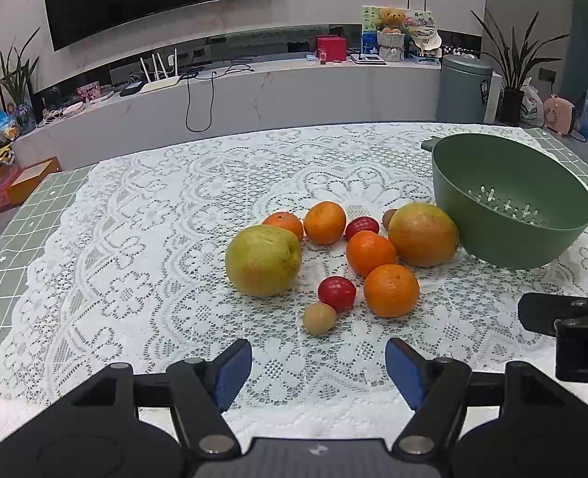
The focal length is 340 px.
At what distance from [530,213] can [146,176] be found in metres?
0.583

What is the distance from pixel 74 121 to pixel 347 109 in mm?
1435

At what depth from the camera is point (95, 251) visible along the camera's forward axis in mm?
389

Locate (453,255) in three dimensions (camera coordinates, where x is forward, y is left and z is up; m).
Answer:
(0.302, -0.153, -0.014)

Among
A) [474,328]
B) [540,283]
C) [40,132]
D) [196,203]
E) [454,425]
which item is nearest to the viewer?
[454,425]

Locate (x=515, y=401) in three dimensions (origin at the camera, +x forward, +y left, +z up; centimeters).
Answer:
(6.3, -5.4, -3.9)

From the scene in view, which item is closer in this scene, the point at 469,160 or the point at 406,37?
the point at 469,160

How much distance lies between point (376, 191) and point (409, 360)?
347 millimetres

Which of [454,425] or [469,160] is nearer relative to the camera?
[454,425]

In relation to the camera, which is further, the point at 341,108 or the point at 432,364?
the point at 341,108

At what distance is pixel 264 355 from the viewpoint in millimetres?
266

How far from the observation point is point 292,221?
0.341m

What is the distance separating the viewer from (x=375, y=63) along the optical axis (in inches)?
58.93

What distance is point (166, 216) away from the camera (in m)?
0.430

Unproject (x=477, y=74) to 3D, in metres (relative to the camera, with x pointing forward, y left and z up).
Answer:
(1.242, -0.804, 0.763)

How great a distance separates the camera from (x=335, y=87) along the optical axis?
5.005ft

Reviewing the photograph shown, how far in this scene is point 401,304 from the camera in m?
0.264

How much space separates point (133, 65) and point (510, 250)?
1921mm

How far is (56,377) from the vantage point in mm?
251

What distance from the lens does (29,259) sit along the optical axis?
1.295 ft

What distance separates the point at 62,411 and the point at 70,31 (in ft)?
6.682

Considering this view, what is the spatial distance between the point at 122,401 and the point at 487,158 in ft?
1.498

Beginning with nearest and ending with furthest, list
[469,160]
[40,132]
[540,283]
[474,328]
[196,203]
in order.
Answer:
[474,328], [540,283], [469,160], [196,203], [40,132]
